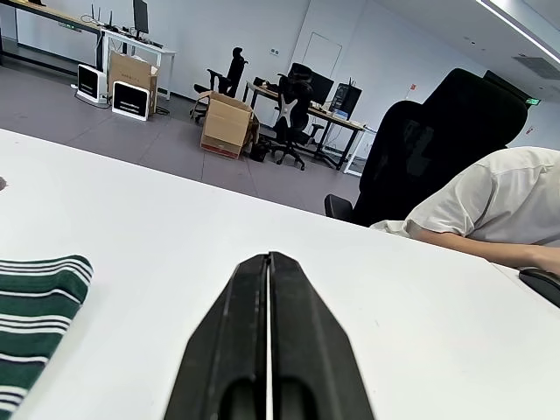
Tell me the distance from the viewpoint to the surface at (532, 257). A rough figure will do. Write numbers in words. Fifty-eight centimetres
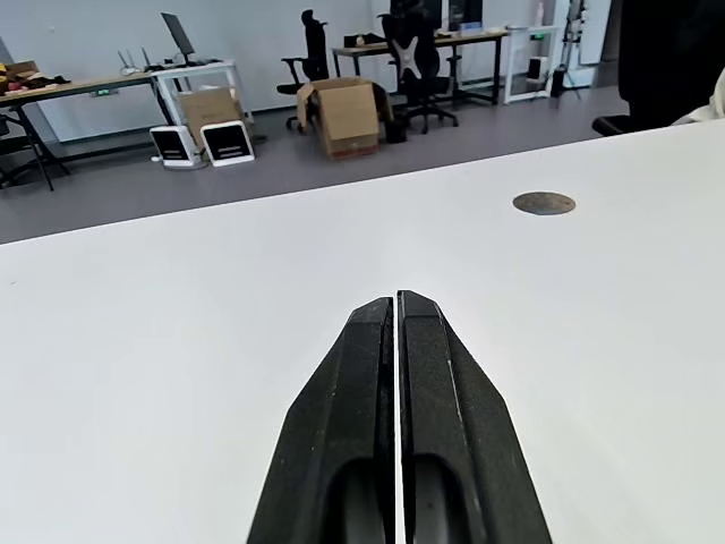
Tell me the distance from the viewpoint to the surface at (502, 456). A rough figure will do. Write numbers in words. Five centimetres
